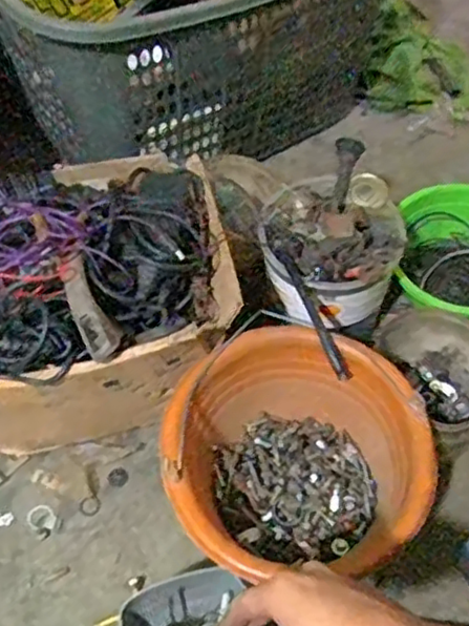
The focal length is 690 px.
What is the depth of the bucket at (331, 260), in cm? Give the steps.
Edges: (331, 175), (331, 328)
Actual size ≈ 18.1 cm
Size in the image = 328 − 175 = 153 px
Distance = focal length × actual size ÷ size in the image = 690 × 18.1 ÷ 153 = 81.6 cm
